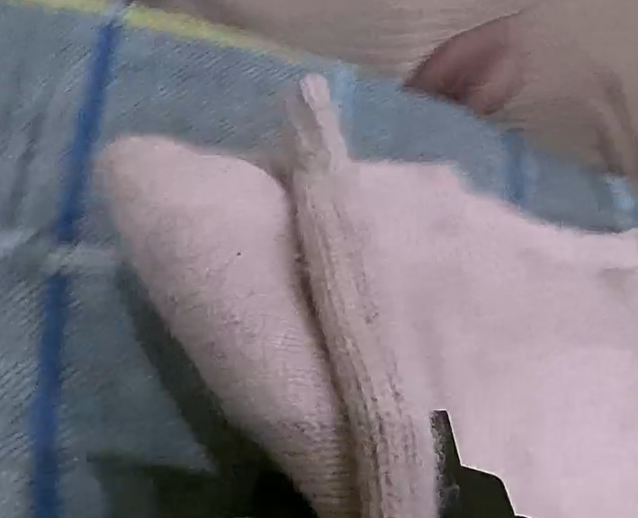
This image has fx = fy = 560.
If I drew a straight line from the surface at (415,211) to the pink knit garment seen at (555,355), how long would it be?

0.084 meters.

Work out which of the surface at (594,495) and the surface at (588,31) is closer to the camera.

The surface at (594,495).

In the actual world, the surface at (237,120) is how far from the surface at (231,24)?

0.063 meters.

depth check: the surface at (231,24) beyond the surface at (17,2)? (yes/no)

Yes.

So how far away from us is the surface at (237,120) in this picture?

0.222 meters.

